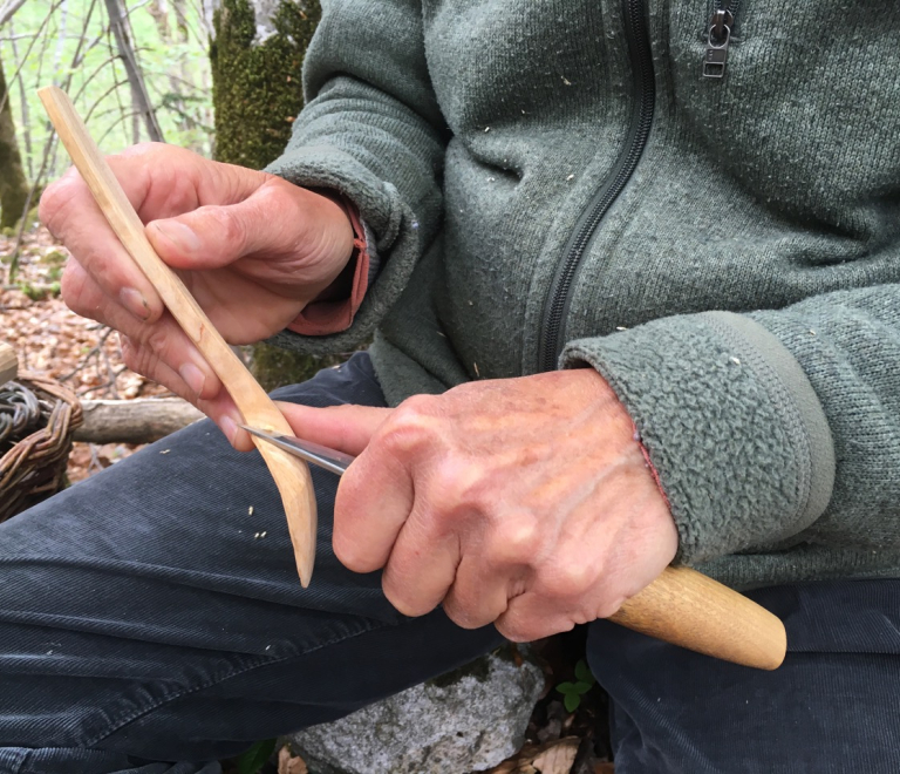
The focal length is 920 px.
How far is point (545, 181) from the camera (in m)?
0.382
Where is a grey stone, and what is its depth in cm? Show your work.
Pixel: (433, 724)
Endpoints: (306, 761), (540, 691)
Apparent size = √((540 - 306)² + (761 - 691)²) = 244 px
Actual size ≈ 13.4 cm
Depth = focal length · actual size / apparent size = 920 · 13.4 / 244 = 50.5 cm
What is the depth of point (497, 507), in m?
0.256
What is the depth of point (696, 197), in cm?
36.2
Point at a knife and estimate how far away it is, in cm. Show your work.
Pixel: (649, 608)
Endpoints: (241, 425), (781, 650)
Apparent size = √((781 - 241)² + (650 - 425)²) = 585 px
Actual size ≈ 18.0 cm
Depth = focal length · actual size / apparent size = 920 · 18.0 / 585 = 28.3 cm
